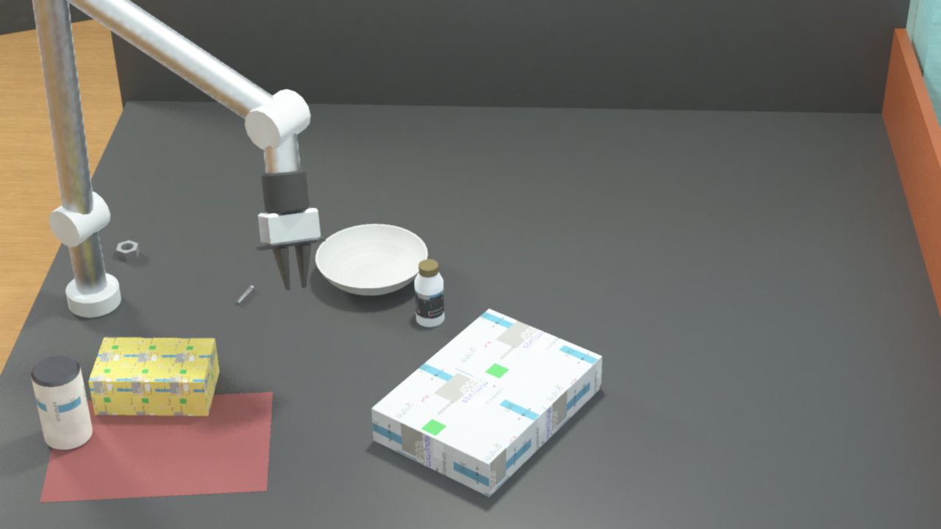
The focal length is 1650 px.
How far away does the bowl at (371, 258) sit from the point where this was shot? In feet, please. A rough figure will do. approx. 9ft
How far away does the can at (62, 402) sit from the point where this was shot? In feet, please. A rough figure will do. approx. 7ft
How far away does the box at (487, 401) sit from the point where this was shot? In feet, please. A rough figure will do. approx. 7ft
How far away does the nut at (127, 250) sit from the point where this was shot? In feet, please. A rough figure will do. approx. 9ft
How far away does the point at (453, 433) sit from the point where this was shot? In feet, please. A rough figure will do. approx. 7ft
